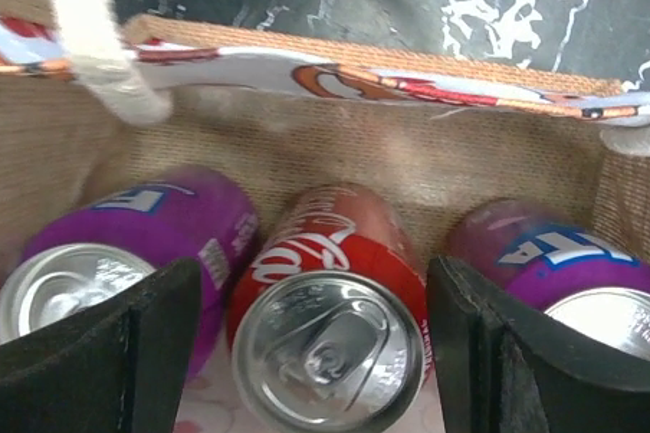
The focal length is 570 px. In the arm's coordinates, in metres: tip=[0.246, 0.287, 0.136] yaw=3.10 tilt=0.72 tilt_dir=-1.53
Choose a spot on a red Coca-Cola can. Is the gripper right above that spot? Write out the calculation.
Red Coca-Cola can: at (325, 317)
Spot straight below the gripper: (316, 261)
Offset right in the image ≈ 0.004 m
Offset up in the image ≈ -0.014 m
Image right, in the arm's axes = (cos(yaw), sin(yaw)) = (cos(3.10), sin(3.10)) = (-0.999, 0.042)
Image up, in the arm's axes = (-sin(yaw), cos(yaw)) = (-0.042, -0.999)
Move = offset right · image right + offset up · image up = 0.004 · (-0.999, 0.042) + (-0.014) · (-0.042, -0.999) = (-0.003, 0.014) m
Goal = tip + move = (0.246, 0.287) + (-0.003, 0.014) = (0.243, 0.301) m
Length of the move = √((-0.003)² + 0.014²) = 0.014 m
Lined up (within 0.02 m)? 0.014 < 0.02, so yes
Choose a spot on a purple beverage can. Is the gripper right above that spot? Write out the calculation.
Purple beverage can: at (555, 266)
Spot straight below the gripper: (316, 261)
Offset right in the image ≈ 0.069 m
Offset up in the image ≈ -0.003 m
Image right, in the arm's axes = (cos(yaw), sin(yaw)) = (cos(3.10), sin(3.10)) = (-0.999, 0.042)
Image up, in the arm's axes = (-sin(yaw), cos(yaw)) = (-0.042, -0.999)
Move = offset right · image right + offset up · image up = 0.069 · (-0.999, 0.042) + (-0.003) · (-0.042, -0.999) = (-0.069, 0.006) m
Goal = tip + move = (0.246, 0.287) + (-0.069, 0.006) = (0.177, 0.293) m
Length of the move = √((-0.069)² + 0.006²) = 0.069 m
Lined up (within 0.02 m)? 0.069 ≥ 0.02, so no
